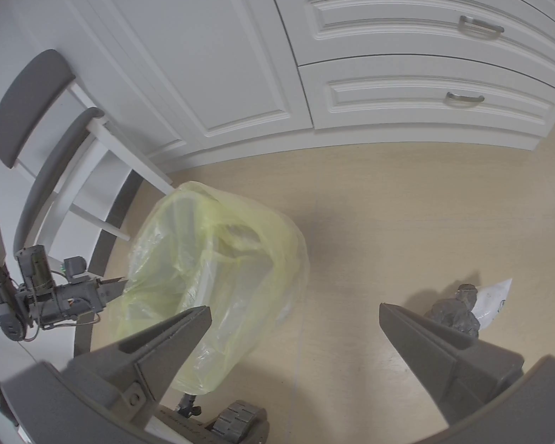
[request] How far does the spot at [255, 66] lie from the point of view of this shot? Round it. Say it as you would aloud.
[reply] Thirty-four centimetres
[request] quick check: the spot at [435, 220] or the spot at [187, 128] closer to cam?
[reply] The spot at [435, 220]
[request] How far into the scene is the spot at [398, 292], counting from the camera? Round it. Say it as you would aloud.
[reply] Thirty-one centimetres
[request] How much distance lies between the spot at [255, 66] and the spot at [398, 292], point to point? Round it. Say it as you would aloud.
[reply] Fifty-eight centimetres
[request] distance from camera to the spot at [248, 81]? Round it. Say it as you would aloud.
[reply] Thirty-eight centimetres
[request] Compute the depth of the spot at [143, 290] in camera coordinates. Round it. Say it as you would aloud.
[reply] Twenty-two centimetres
